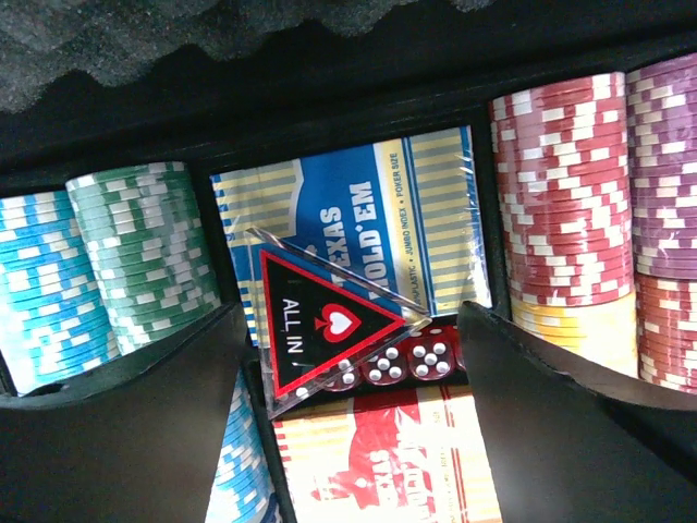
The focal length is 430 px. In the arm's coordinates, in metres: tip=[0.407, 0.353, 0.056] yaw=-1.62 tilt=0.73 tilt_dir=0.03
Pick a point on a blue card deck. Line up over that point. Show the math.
Blue card deck: pixel (413, 218)
Spot straight below the gripper: (349, 311)
Offset right in the picture ≈ 0.022 m
Offset up in the picture ≈ 0.032 m
Picture right, in the arm's axes = (cos(yaw), sin(yaw)) = (cos(-1.62), sin(-1.62)) = (-0.049, -0.999)
Picture up, in the arm's axes = (-sin(yaw), cos(yaw)) = (0.999, -0.049)
Move = offset right × picture right + offset up × picture up = 0.022 × (-0.049, -0.999) + 0.032 × (0.999, -0.049) = (0.031, -0.024) m
Target = tip + move = (0.407, 0.353) + (0.031, -0.024) = (0.438, 0.329) m
Length of the move = √(0.031² + (-0.024)²) = 0.039 m
Lined up already (within 0.02 m)? 0.039 ≥ 0.02, so no
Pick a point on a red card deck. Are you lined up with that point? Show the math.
Red card deck: pixel (380, 459)
Spot straight below the gripper: (349, 311)
Offset right in the picture ≈ 0.011 m
Offset up in the picture ≈ -0.063 m
Picture right, in the arm's axes = (cos(yaw), sin(yaw)) = (cos(-1.62), sin(-1.62)) = (-0.049, -0.999)
Picture up, in the arm's axes = (-sin(yaw), cos(yaw)) = (0.999, -0.049)
Move = offset right × picture right + offset up × picture up = 0.011 × (-0.049, -0.999) + (-0.063) × (0.999, -0.049) = (-0.063, -0.008) m
Target = tip + move = (0.407, 0.353) + (-0.063, -0.008) = (0.344, 0.345) m
Length of the move = √((-0.063)² + (-0.008)²) = 0.064 m
Lined up (within 0.02 m)? 0.064 ≥ 0.02, so no
